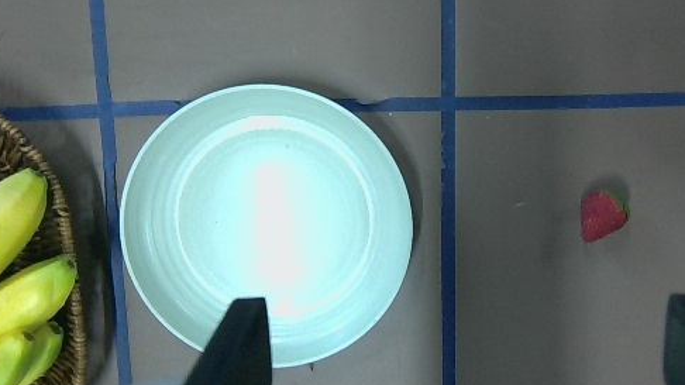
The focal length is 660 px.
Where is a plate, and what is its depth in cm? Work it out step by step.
Pixel: (261, 192)
Edge pixels: (125, 191), (409, 254)
Size in pixels = √((409 − 125)² + (254 − 191)²) = 291 px
Physical size ≈ 19.7 cm
Distance = focal length × physical size / size in pixels = 660 × 19.7 / 291 = 44.7 cm
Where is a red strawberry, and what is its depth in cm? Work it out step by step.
Pixel: (602, 210)
Edge pixels: (581, 222), (623, 202)
Size in pixels = √((623 − 581)² + (222 − 202)²) = 47 px
Physical size ≈ 3.3 cm
Distance = focal length × physical size / size in pixels = 660 × 3.3 / 47 = 46.3 cm
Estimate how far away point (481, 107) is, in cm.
46.2
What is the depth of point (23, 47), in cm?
45.2
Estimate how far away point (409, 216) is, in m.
0.455
